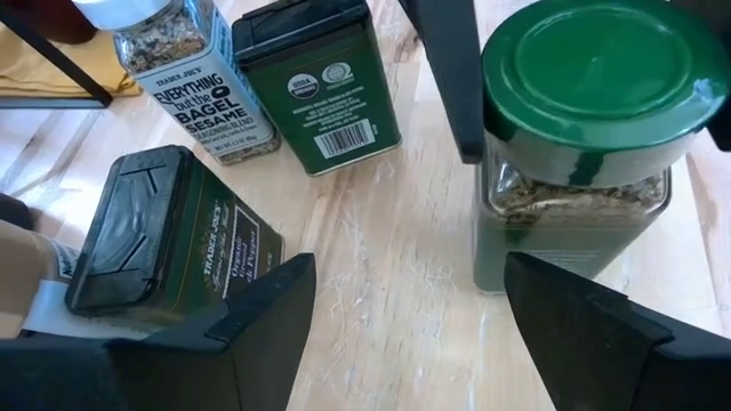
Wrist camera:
How far above or below the gripper's pointing line is the green tin near (305,45) in the wrist camera image, in inches? Return JSON. Count up as positive.
=> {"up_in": 2.6}
Robot, how far are your fingertips from the jar near (605,70), in inches? Return JSON.
=> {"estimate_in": 2.8}
how much left or right till im lined up with the green tin near (305,45)
In inches, please. Return JSON. Positive means right.
=> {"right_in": -1.4}
Teleop check — nudging the hand 1.8in forward, would it still be short of the green tin near (305,45)? Return JSON.
=> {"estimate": true}
